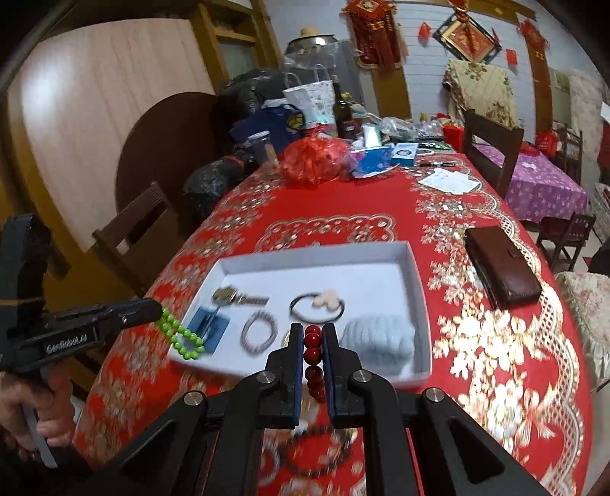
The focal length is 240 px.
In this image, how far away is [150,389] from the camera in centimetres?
27.7

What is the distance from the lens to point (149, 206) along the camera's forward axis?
802 mm

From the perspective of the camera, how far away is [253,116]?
28.23 inches

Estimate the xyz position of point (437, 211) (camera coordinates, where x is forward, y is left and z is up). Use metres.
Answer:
(0.422, -0.269, 0.124)

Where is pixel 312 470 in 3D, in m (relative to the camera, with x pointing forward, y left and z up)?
(0.170, -0.006, -0.196)

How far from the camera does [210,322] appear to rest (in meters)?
0.32

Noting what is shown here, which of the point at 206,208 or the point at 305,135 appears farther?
the point at 206,208

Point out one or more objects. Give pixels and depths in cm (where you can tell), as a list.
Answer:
- tray (422, 305): 24.7 cm
- dark bead bracelet (316, 450)
- brown wallet (501, 267): 25.6 cm
- bottle (342, 115): 75.6 cm
- red bead bracelet (313, 353)

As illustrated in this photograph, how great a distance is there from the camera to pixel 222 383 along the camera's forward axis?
0.27 meters

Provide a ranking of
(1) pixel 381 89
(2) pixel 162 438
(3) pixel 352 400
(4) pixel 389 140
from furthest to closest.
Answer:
(1) pixel 381 89, (4) pixel 389 140, (3) pixel 352 400, (2) pixel 162 438

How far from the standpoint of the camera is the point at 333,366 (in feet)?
0.27

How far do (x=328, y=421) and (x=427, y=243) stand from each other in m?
0.31

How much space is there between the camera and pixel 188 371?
29.2 centimetres

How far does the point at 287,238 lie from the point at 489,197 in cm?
48.9

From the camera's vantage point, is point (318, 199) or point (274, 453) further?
point (318, 199)

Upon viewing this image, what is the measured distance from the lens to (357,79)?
4.452 feet

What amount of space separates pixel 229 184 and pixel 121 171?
55.6 centimetres

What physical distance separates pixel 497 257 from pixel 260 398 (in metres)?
0.37
